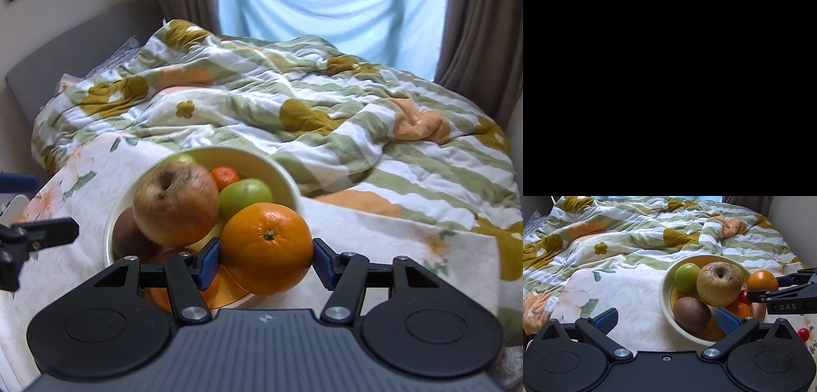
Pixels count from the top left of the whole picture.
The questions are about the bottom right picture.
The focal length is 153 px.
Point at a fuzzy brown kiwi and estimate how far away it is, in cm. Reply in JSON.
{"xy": [691, 313], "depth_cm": 21.1}
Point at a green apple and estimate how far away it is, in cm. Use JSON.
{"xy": [685, 278], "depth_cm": 25.4}
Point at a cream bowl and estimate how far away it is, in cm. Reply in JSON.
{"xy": [665, 283], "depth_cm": 26.7}
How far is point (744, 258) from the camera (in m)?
0.621
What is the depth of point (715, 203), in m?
1.059
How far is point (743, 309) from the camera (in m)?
0.203
